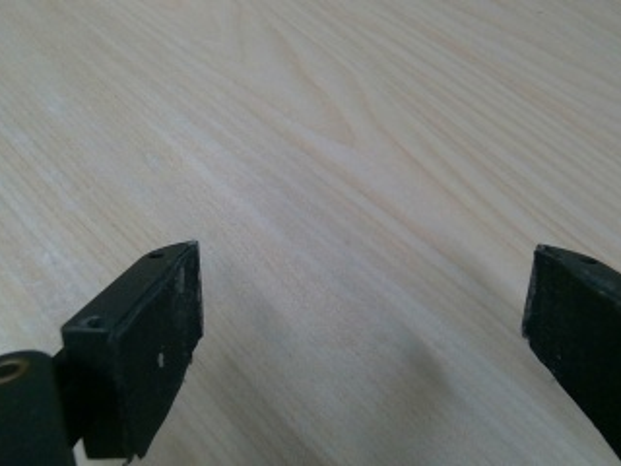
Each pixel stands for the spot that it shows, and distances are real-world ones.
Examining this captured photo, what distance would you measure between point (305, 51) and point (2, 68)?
0.107m

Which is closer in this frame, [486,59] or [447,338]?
[447,338]

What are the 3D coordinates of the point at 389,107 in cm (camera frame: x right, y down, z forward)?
(3.0, -4.8, 16.0)

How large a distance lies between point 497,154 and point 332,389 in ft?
0.349

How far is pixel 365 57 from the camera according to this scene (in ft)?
0.563

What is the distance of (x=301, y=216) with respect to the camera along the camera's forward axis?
0.133 meters

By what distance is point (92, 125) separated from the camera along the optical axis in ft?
0.457

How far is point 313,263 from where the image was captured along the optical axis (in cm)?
12.7

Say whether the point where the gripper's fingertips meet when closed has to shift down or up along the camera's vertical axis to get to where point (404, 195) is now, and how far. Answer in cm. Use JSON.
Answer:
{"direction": "up", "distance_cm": 1.9}

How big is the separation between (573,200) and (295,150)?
10.3 centimetres

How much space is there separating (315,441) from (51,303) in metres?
0.077

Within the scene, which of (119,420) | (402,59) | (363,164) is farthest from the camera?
(402,59)

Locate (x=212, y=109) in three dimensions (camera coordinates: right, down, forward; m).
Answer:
(-0.034, -0.043, 0.149)

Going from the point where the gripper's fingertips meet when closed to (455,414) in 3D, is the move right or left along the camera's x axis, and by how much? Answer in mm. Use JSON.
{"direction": "right", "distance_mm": 27}

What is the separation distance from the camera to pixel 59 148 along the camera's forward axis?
0.134 m

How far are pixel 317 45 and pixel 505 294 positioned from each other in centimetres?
11.9

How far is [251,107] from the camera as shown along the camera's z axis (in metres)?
0.151

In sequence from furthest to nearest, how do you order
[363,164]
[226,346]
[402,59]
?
[402,59]
[363,164]
[226,346]

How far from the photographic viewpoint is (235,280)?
4.77 inches

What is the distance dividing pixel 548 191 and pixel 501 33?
0.284ft

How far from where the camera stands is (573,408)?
0.381ft

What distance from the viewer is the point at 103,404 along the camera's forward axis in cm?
6.3

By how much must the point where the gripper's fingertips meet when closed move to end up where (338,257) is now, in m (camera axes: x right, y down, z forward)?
(-0.003, 0.001, 0.017)

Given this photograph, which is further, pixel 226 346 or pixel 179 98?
pixel 179 98

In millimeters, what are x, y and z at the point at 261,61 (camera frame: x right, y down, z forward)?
(-19, -66, 163)

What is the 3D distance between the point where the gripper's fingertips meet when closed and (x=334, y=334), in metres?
0.023

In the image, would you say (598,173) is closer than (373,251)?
No
